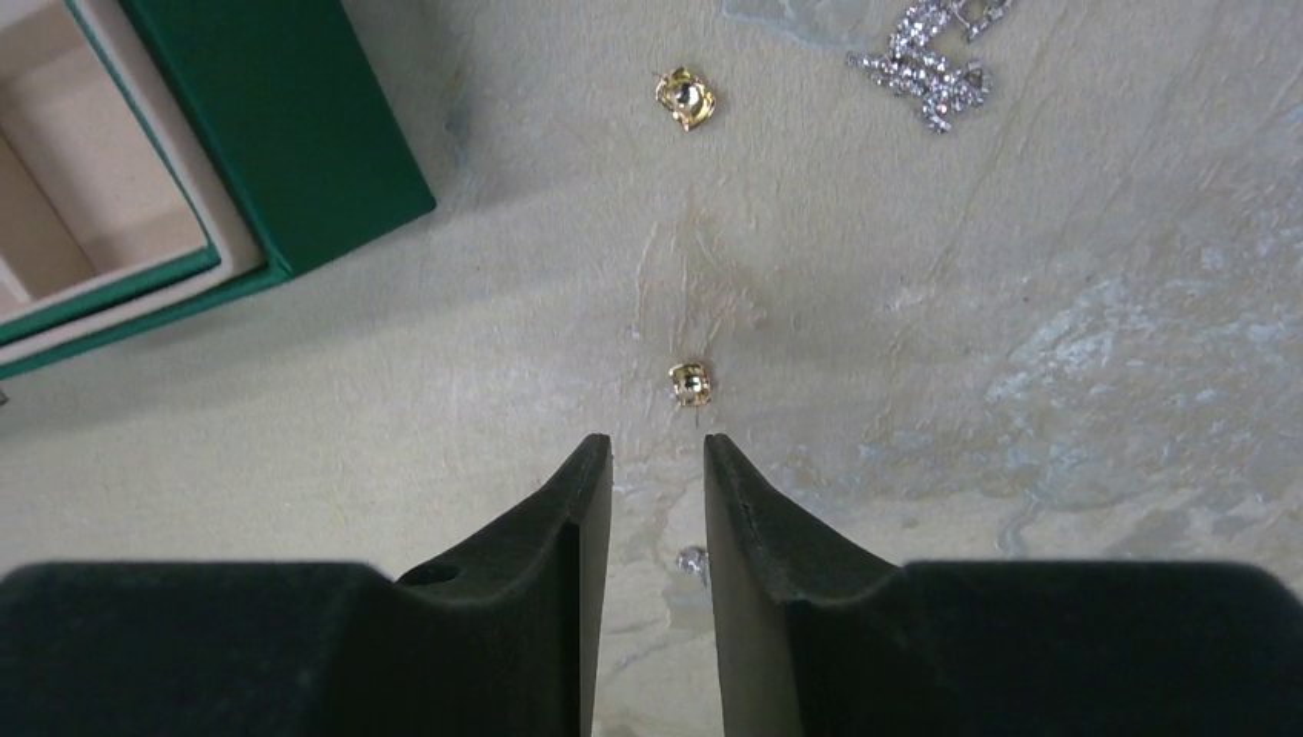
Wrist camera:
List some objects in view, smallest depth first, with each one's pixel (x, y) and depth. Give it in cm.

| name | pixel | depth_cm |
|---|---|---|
| green box | [283, 99] | 12.2 |
| silver rhinestone jewelry | [944, 89] | 13.7 |
| small gold bead | [684, 94] | 14.4 |
| small gold bead | [692, 381] | 17.6 |
| silver rhinestone jewelry | [692, 559] | 20.3 |

